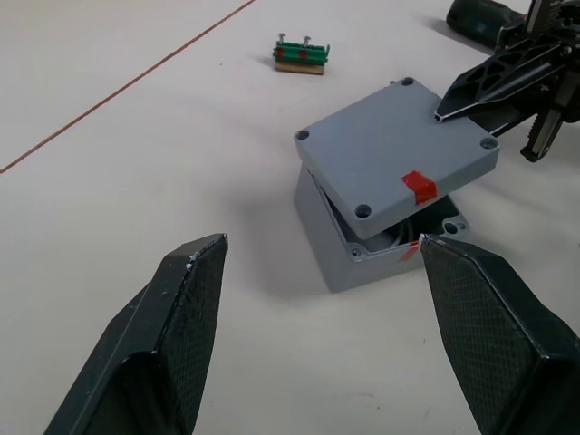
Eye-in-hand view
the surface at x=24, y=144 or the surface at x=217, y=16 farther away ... The surface at x=217, y=16
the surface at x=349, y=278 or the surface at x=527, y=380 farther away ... The surface at x=349, y=278
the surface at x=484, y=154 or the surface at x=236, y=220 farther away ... The surface at x=236, y=220
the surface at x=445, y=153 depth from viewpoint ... 158 millimetres
